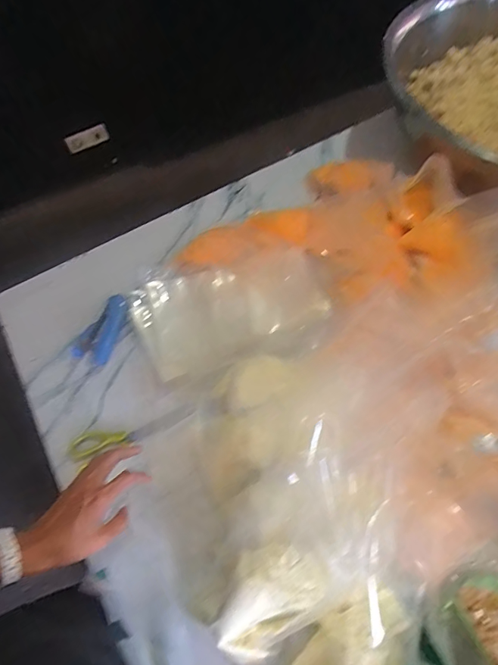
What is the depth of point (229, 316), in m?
0.688
